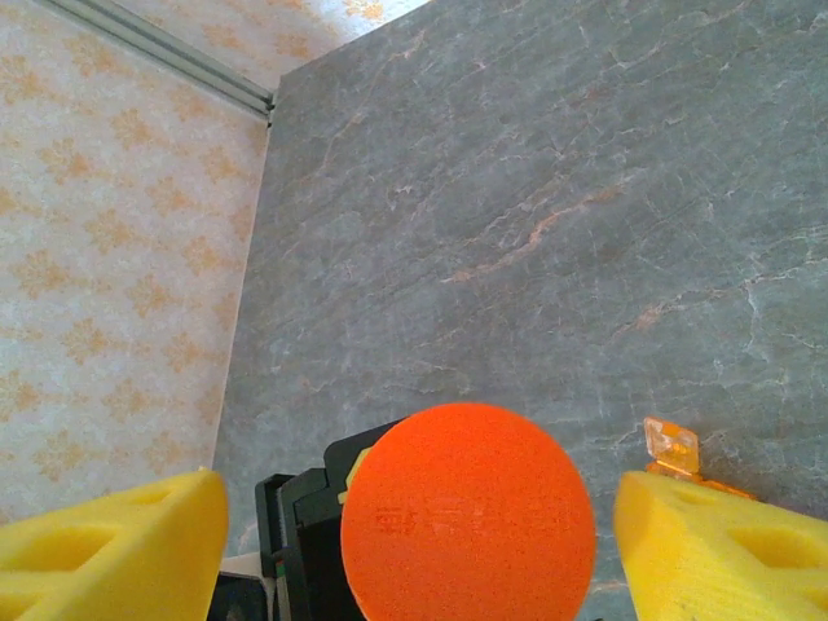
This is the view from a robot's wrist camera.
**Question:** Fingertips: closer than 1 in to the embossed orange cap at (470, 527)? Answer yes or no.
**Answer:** yes

